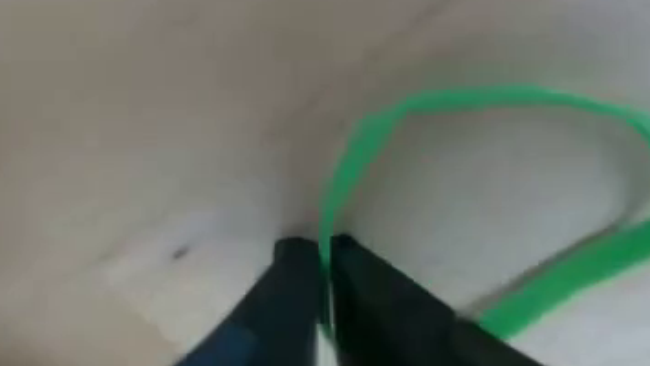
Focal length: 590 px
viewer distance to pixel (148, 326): 112mm
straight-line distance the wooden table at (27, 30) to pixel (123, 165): 26mm
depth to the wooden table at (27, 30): 83mm
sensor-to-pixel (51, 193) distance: 97mm
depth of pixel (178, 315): 111mm
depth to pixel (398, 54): 86mm
